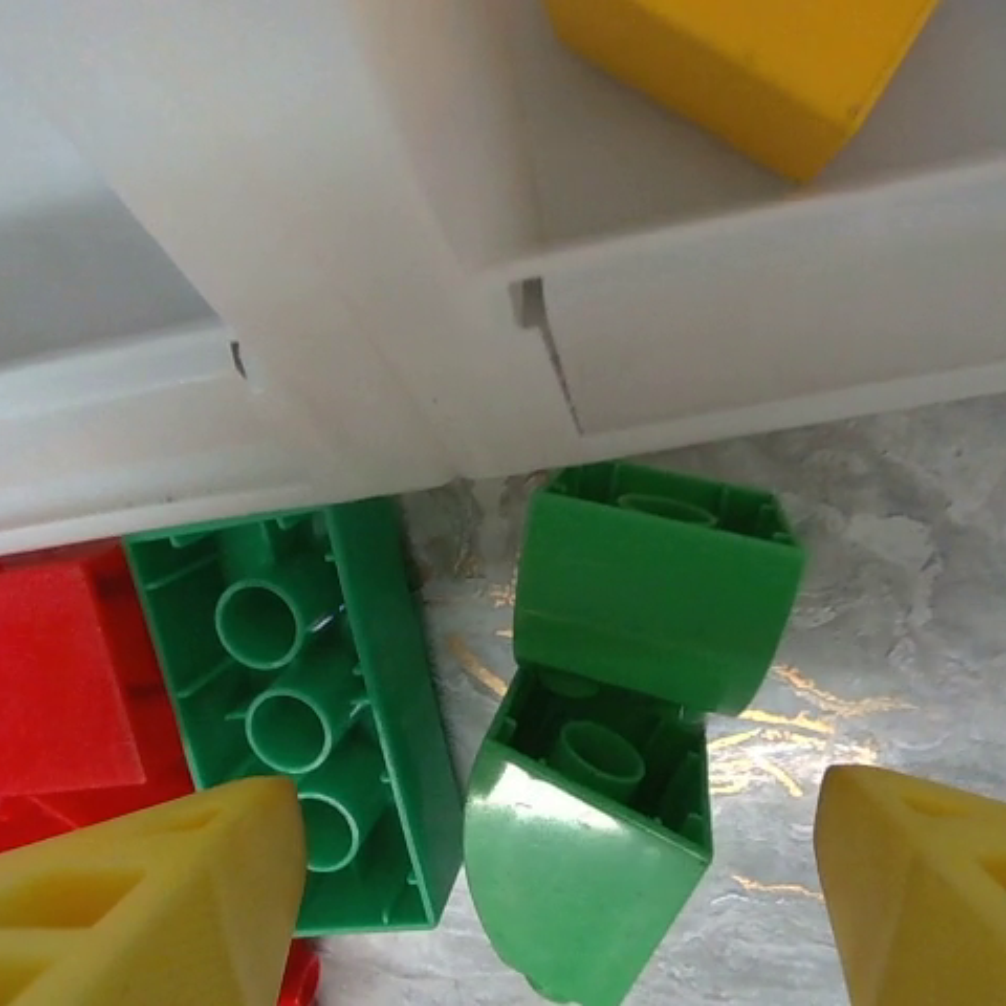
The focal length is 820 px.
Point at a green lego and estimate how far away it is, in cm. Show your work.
Location: (286, 629)
Opposite edges: (187, 752), (435, 698)
Size in pixels = √((435 − 187)² + (752 − 698)²) = 254 px
Actual size ≈ 3.6 cm
Distance from the camera = focal length × actual size / size in pixels = 820 × 3.6 / 254 = 11.6 cm
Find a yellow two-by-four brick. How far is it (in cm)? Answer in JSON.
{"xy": [784, 78], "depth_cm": 7.7}
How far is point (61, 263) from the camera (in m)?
0.127
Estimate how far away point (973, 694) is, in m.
0.121
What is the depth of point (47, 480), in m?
0.094
